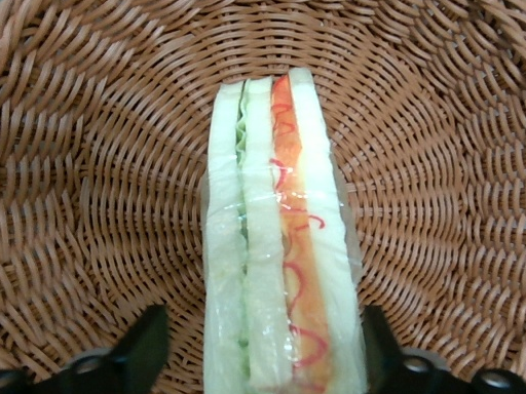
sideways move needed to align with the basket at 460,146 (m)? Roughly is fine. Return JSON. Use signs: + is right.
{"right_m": 0.10}
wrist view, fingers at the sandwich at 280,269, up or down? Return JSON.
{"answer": "up"}
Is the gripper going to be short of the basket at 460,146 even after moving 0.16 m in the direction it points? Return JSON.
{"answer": false}
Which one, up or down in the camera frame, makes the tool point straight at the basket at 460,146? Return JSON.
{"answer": "up"}
